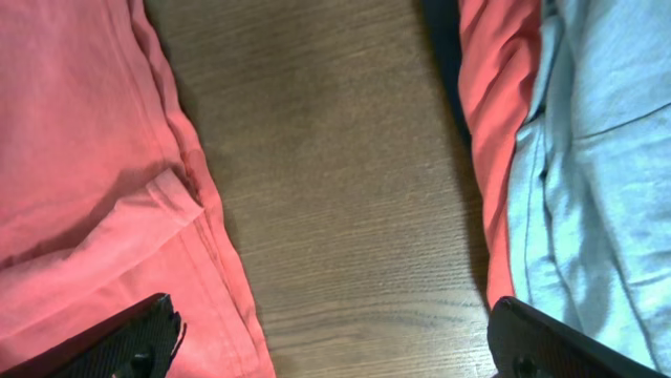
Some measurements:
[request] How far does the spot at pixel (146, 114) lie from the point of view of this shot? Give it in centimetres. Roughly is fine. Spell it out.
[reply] Twenty-one centimetres.
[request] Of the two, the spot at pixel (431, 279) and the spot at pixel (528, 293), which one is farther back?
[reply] The spot at pixel (431, 279).
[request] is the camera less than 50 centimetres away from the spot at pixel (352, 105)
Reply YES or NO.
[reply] YES.
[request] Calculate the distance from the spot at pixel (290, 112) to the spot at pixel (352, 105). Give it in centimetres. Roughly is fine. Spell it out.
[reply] Four centimetres.
